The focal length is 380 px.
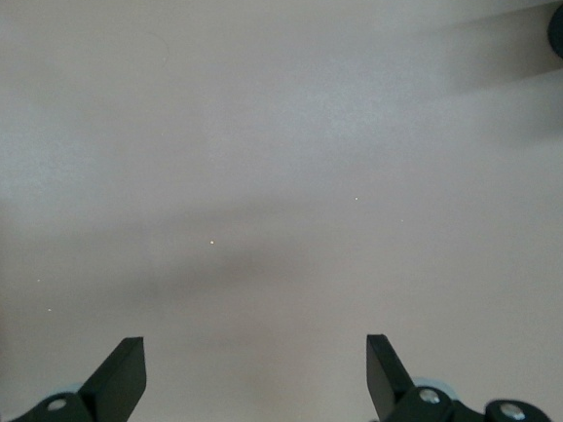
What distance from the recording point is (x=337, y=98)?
581mm

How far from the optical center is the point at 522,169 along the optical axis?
23.08 inches

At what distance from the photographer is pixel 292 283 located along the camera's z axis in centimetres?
63.1

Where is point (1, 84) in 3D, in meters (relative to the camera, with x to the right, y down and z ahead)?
(-0.450, -0.204, 0.596)

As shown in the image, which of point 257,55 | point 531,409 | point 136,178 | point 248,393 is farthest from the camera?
point 248,393

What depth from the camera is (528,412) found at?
0.302 feet

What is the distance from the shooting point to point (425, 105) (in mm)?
577

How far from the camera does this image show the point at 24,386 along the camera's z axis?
0.683m

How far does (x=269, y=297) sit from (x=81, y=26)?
0.525m

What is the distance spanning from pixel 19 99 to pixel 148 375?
51.2 centimetres

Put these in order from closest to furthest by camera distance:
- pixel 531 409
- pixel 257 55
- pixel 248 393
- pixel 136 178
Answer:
1. pixel 531 409
2. pixel 257 55
3. pixel 136 178
4. pixel 248 393

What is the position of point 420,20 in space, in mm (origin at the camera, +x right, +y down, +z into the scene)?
(208, -285, 557)

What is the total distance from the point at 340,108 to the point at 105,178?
396mm

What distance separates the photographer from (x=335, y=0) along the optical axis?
557 millimetres

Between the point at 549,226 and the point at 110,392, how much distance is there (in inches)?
26.79

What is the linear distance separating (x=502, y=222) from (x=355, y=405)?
0.399 m

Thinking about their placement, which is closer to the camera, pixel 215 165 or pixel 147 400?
pixel 215 165

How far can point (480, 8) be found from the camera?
1.808ft

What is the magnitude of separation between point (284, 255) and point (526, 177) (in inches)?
15.83

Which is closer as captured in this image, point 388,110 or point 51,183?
point 388,110

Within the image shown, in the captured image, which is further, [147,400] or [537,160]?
[147,400]

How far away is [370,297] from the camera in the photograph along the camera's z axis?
0.630 metres

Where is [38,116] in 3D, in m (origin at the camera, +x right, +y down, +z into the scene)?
(-0.394, -0.153, 0.602)
